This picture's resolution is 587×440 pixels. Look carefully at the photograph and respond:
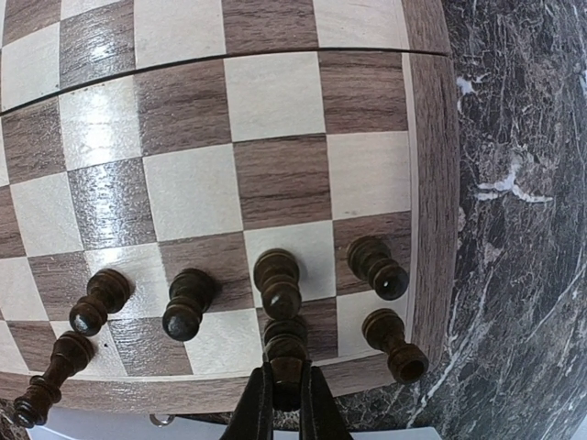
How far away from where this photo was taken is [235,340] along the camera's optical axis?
0.115 meters

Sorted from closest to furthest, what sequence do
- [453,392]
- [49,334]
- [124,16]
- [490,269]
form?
[124,16], [49,334], [490,269], [453,392]

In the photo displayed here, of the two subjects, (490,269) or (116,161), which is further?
(490,269)

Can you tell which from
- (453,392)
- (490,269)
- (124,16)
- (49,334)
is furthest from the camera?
(453,392)

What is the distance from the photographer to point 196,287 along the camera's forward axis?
99 millimetres

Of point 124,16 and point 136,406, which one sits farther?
point 136,406

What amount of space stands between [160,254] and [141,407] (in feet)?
0.267

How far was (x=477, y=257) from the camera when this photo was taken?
149mm

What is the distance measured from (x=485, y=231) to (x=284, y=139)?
122 millimetres

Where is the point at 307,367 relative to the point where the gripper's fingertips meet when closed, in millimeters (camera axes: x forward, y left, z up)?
(-10, -6, 10)

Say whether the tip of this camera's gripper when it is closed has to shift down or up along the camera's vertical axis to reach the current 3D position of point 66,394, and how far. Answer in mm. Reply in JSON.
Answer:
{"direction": "down", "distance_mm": 35}

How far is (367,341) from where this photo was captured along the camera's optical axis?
115 mm

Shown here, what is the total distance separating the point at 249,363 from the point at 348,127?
0.097 meters

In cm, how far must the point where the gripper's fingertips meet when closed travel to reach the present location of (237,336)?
2.9

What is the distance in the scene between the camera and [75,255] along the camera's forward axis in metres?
0.100

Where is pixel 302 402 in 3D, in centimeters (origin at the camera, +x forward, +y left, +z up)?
(7.1, -0.4, -4.6)

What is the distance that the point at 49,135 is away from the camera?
8.8 cm

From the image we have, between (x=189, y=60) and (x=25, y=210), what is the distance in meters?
0.084

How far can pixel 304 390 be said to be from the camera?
0.075 metres

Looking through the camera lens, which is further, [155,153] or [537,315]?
[537,315]

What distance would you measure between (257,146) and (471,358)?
187 millimetres

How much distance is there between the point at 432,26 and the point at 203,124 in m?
0.093

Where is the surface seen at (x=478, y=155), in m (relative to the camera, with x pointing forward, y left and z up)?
(0.136, -0.097, 0.033)

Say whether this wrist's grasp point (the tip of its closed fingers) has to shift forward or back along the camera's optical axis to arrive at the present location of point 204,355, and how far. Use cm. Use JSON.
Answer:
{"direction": "forward", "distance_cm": 2.2}

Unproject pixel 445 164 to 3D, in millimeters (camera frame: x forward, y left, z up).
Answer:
(107, -61, 21)

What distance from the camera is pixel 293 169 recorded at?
102 millimetres

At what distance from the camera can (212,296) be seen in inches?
4.17
